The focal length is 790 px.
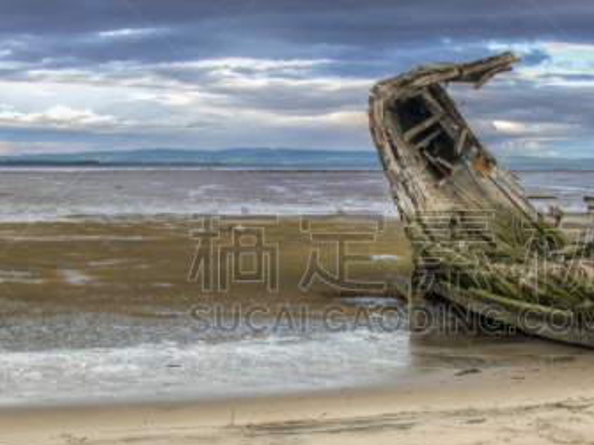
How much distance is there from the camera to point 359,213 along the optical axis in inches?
1283

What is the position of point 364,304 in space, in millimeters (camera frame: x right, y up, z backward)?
(1111, -1332, -12692)

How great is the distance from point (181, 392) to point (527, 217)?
324 inches

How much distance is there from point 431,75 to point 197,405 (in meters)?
9.16

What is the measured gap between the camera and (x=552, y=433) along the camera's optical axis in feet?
16.8

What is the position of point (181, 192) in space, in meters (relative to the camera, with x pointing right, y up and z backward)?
(-7.03, 1.80, -50.93)

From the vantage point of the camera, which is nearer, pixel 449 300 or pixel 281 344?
pixel 281 344

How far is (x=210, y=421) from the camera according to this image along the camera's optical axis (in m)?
6.64

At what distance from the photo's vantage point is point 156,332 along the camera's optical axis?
10454mm

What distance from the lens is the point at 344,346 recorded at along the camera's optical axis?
382 inches

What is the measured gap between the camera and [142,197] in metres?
43.5

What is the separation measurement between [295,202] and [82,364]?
31.5 meters

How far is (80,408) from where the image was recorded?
23.7 ft

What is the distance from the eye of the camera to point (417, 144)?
1522cm

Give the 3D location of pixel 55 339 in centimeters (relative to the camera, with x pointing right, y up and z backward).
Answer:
(-290, -145, -1001)

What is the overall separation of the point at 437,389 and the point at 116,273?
360 inches

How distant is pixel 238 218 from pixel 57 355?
1996 centimetres

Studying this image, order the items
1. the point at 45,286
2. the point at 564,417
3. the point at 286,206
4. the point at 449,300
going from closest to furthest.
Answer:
the point at 564,417, the point at 449,300, the point at 45,286, the point at 286,206

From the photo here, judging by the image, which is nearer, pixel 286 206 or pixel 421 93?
pixel 421 93

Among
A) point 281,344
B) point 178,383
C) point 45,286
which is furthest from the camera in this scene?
point 45,286

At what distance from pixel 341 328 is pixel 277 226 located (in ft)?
50.8

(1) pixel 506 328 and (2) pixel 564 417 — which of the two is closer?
(2) pixel 564 417

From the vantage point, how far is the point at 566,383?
760 cm
